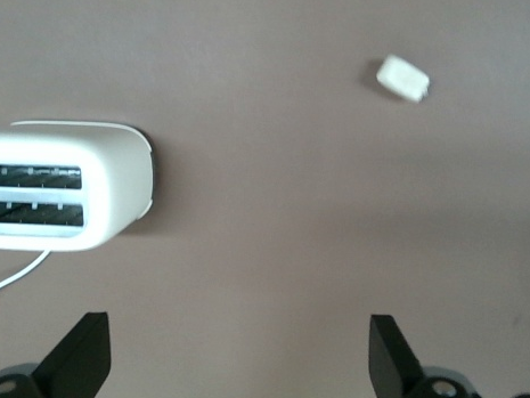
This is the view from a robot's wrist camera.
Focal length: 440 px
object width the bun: 4.1 cm
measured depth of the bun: 54.6 cm
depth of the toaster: 49.9 cm
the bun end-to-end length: 6.9 cm
